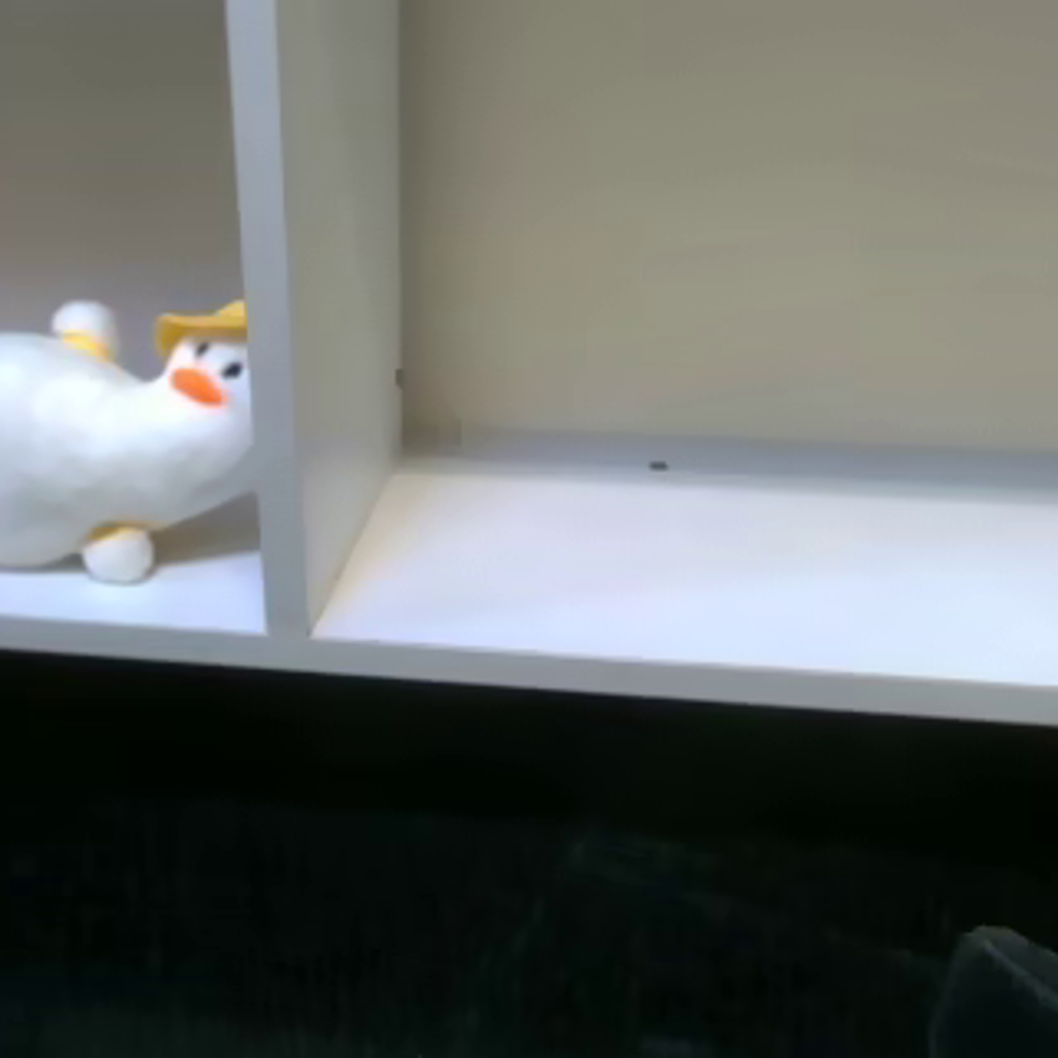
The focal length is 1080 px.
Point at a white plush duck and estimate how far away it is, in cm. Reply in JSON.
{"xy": [77, 456], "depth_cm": 33.5}
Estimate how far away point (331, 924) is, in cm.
34.0
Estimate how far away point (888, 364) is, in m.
0.46
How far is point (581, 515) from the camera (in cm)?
41.1
